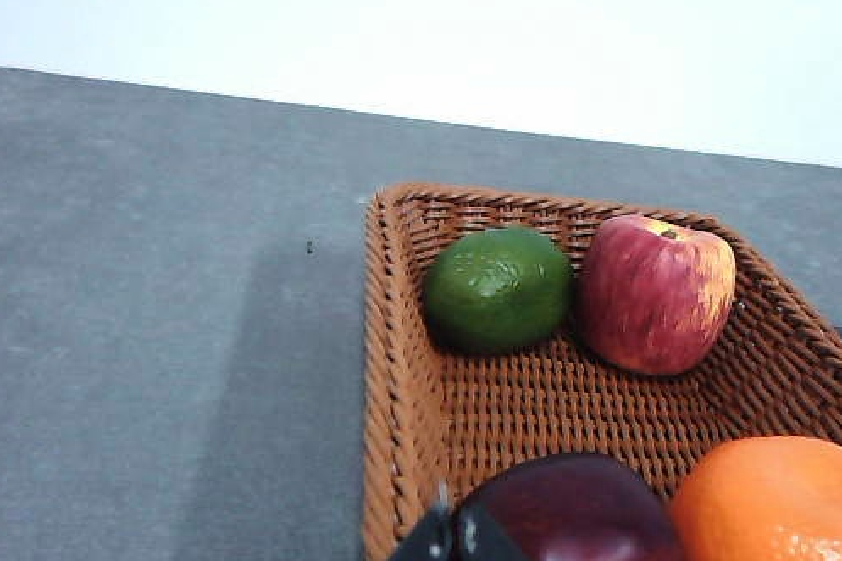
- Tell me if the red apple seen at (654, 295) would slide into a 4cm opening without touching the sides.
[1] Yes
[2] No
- [2] No
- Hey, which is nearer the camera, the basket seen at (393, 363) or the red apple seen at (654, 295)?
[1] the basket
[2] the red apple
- [1] the basket
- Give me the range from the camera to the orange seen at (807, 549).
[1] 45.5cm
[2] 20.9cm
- [2] 20.9cm
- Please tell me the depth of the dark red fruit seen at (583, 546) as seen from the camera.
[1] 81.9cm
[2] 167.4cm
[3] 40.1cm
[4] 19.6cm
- [4] 19.6cm
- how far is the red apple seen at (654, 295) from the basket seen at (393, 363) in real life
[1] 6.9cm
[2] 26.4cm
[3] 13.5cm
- [3] 13.5cm
